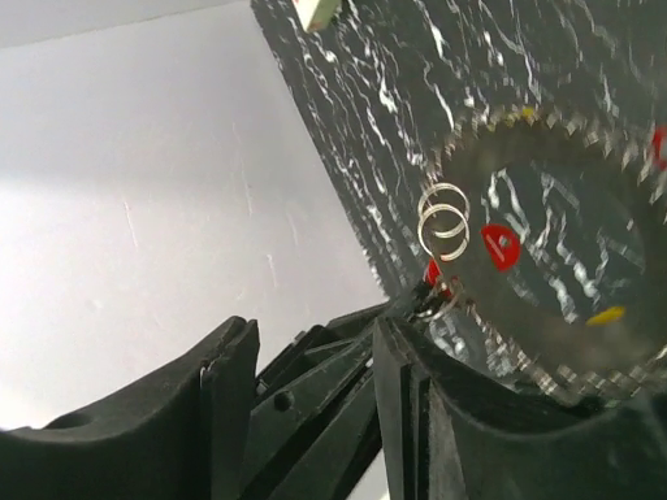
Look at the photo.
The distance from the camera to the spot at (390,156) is 656 millimeters.
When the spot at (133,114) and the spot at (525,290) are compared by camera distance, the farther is the spot at (133,114).
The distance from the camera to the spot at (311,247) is 864 millimeters.
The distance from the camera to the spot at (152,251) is 792 millimeters.
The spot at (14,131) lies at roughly 770 millimeters from the camera.
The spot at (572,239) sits 433 millimeters from the camera.
